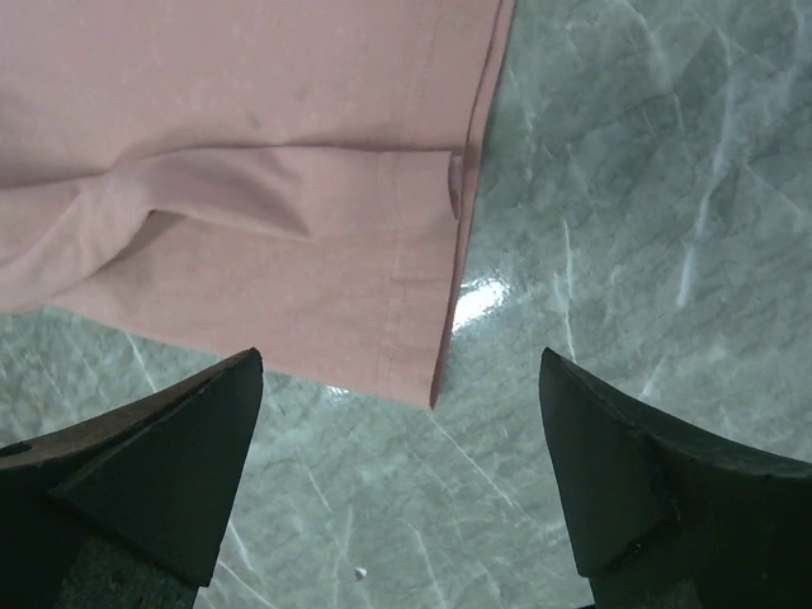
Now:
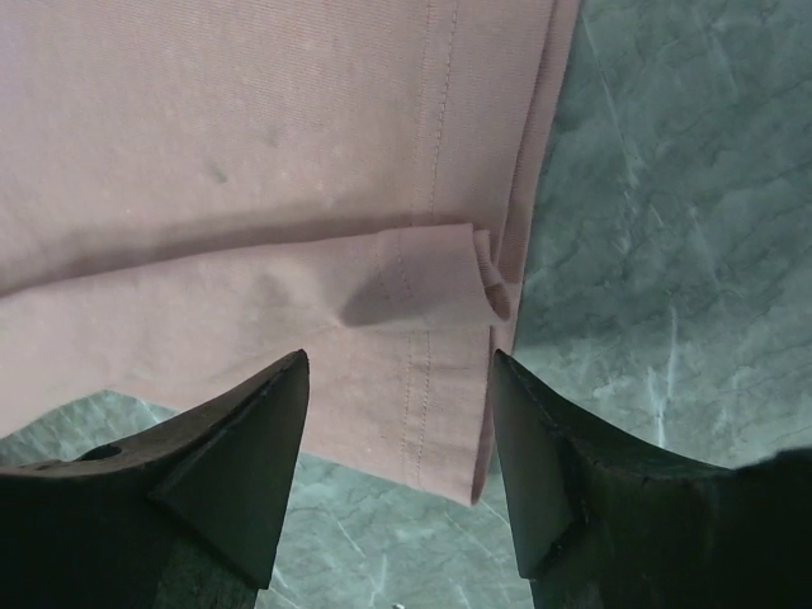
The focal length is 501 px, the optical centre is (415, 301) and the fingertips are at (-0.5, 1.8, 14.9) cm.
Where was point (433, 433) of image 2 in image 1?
[404, 337]
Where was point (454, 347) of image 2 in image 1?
[427, 262]
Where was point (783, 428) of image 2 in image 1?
[649, 315]
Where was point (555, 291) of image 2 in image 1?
[485, 214]
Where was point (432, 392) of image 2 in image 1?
[406, 302]
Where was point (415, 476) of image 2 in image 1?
[386, 377]
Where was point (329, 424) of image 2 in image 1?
[316, 338]
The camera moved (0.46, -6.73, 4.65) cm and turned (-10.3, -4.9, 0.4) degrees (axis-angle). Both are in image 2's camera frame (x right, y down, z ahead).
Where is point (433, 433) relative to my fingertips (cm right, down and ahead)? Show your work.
Match in image 1: (404, 337)
Lens distortion: small
Corrected for the turn = (404, 337) rotated by (10.3, 4.9, -0.4) degrees = (447, 247)
Disparity in y = 247 − 433 = -186 px
Pixels from centre = 247 − 301 = -54 px
Depth = (focal length × move down − pixels from centre × move ahead) ÷ disparity = (501 × (-6.73) − (-54) × 4.65) ÷ (-186) = (-3371.73 − (-251.1)) ÷ (-186) = -3120.63 ÷ (-186) = 16.8 cm
Right of the camera = (x − centre x) × depth ÷ focal length = (433 − 415) × 16.8 ÷ 501 = 0.6 cm
Down from the camera = (y − centre y) × depth ÷ focal length = (433 − 301) × 16.8 ÷ 501 = 4.4 cm
From the fingertips = (right, down, depth) − fingertips = (0.6, 4.4, 16.8) − (-0.5, 1.8, 14.9) = (1.1, 2.6, 1.9) cm
Between the fingers? no
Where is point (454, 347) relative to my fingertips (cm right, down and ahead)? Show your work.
Match in image 1: (427, 262)
Lens distortion: small
Corrected for the turn = (427, 262) rotated by (10.3, 4.9, -0.4) degrees = (471, 168)
Disparity in y = 168 − 347 = -179 px
Pixels from centre = 168 − 301 = -133 px
Depth = (focal length × move down − pixels from centre × move ahead) ÷ disparity = (501 × (-6.73) − (-133) × 4.65) ÷ (-179) = (-3371.73 − (-618.45)) ÷ (-179) = -2753.28 ÷ (-179) = 15.4 cm
Right of the camera = (x − centre x) × depth ÷ focal length = (454 − 415) × 15.4 ÷ 501 = 1.2 cm
Down from the camera = (y − centre y) × depth ÷ focal length = (347 − 301) × 15.4 ÷ 501 = 1.4 cm
From the fingertips = (right, down, depth) − fingertips = (1.2, 1.4, 15.4) − (-0.5, 1.8, 14.9) = (1.7, -0.4, 0.5) cm
Between the fingers? maybe
